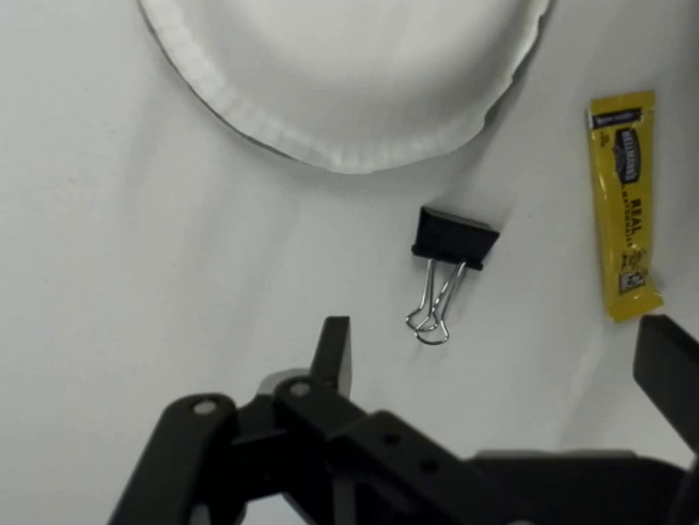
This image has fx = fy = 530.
Find the real distance, not the image one, between the white bowl @ (357, 80) and point (313, 173).
a) 2.5 cm b) 5.4 cm
b)
How far is the white bowl @ (357, 80) from where the picture was taken?
a) 34.7 cm b) 72.5 cm c) 7.9 cm d) 16.6 cm
d)
what depth is point (313, 173) at
a) 44.8 cm b) 21.2 cm c) 199.2 cm d) 94.4 cm
b)
Say whether point (256, 316) is located less than 40 cm from the camera that shot this.
a) Yes b) No
a)
